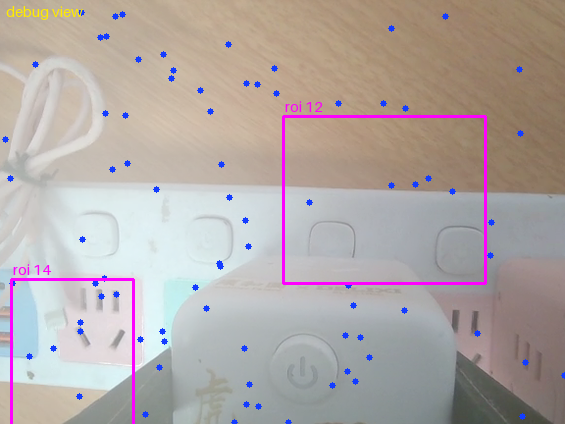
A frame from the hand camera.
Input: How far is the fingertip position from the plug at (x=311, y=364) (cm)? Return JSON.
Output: {"result_cm": 2.7}
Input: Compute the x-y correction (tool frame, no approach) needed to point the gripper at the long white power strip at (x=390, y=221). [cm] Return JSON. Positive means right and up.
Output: {"right_cm": 2.5, "up_cm": 2.1}
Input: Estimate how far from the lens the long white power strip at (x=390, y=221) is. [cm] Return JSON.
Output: {"result_cm": 12.5}
